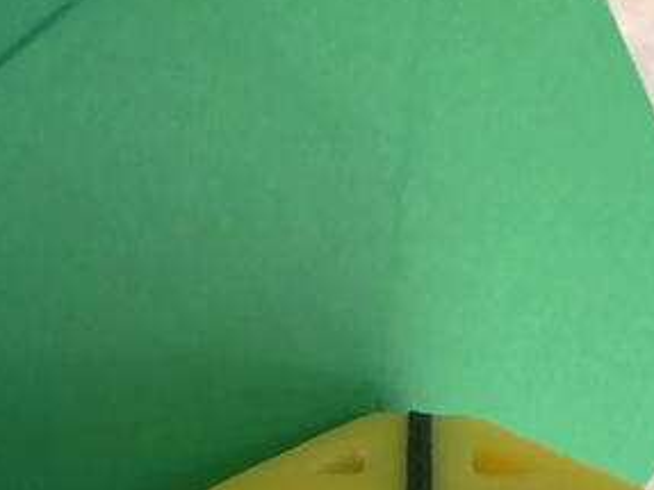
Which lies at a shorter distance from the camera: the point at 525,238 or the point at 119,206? The point at 119,206
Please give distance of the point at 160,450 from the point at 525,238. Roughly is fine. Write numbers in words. Five centimetres
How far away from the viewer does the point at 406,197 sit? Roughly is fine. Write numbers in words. Nine centimetres
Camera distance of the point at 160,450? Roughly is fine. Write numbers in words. Eight centimetres
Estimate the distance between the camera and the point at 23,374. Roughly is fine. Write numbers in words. Seven centimetres
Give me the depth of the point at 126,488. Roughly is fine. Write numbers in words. Eight centimetres
